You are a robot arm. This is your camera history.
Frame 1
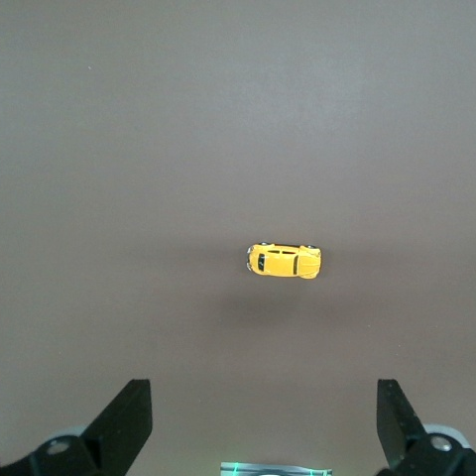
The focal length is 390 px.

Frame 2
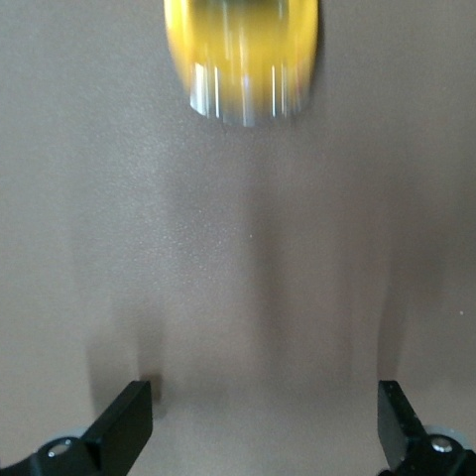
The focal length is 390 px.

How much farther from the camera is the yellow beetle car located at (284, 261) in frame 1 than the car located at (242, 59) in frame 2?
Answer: 42.6 centimetres
